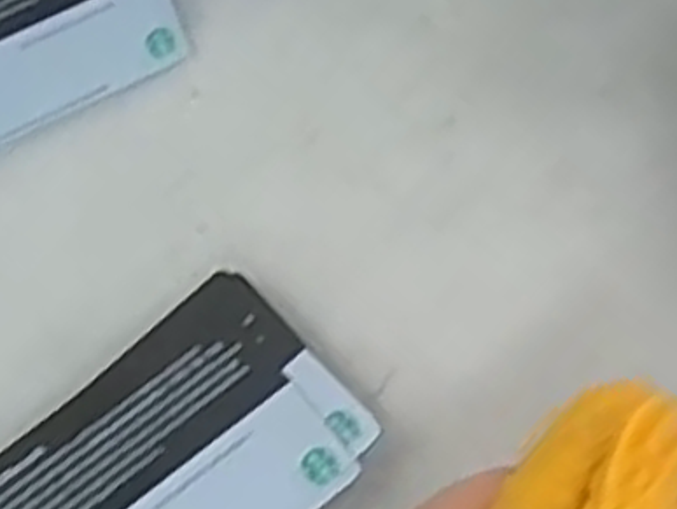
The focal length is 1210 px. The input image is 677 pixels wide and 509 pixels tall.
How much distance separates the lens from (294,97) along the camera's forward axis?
0.32m

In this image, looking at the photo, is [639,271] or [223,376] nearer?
[223,376]

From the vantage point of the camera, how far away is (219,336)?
11.04 inches

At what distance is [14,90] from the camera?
0.31 meters

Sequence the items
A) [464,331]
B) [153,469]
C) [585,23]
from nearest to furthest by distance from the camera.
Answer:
[153,469] < [464,331] < [585,23]

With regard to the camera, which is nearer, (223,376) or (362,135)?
(223,376)

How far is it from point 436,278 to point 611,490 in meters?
0.10

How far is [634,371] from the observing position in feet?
1.00

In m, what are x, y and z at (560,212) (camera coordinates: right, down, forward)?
(0.056, -0.011, 0.315)

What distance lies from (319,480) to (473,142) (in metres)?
0.10

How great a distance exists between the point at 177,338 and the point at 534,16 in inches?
5.35

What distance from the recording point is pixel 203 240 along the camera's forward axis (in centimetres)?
30.5

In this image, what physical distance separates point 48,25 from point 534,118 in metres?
0.13

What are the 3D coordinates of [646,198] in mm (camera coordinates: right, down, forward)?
(77, -14, 318)

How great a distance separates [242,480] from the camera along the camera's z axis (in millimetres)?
270

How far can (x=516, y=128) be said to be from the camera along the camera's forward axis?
320 mm

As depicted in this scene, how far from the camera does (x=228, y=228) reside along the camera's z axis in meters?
0.31

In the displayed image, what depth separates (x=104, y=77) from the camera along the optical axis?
0.32m

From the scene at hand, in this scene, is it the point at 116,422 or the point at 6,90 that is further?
the point at 6,90

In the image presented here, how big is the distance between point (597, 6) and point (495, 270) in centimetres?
8.4

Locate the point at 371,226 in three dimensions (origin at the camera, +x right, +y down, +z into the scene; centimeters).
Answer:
(0.8, -0.7, 30.7)

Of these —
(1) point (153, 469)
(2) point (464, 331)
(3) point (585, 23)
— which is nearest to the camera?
(1) point (153, 469)

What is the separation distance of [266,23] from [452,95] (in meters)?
0.05
